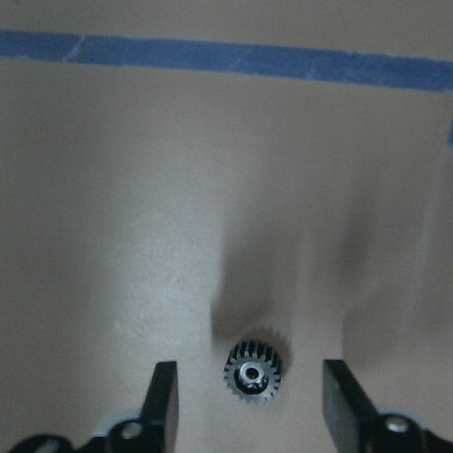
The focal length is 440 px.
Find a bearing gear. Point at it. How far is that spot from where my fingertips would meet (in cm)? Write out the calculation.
Where the fingertips would meet: pixel (249, 384), depth ≈ 16.0 cm
Bearing gear: pixel (254, 365), depth ≈ 16.8 cm
Forward = object depth - fingertip depth = 16.8 - 16.0 = 0.8 cm
Right of the fingertips ≈ 0.2 cm
Down from the fingertips ≈ -0.4 cm
Straight-line distance = √(forward² + right² + down²) = √(0.8² + 0.2² + (-0.4)²) = 0.9 cm
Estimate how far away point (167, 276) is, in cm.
17.5
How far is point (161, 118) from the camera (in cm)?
16.3
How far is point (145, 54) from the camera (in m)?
0.159
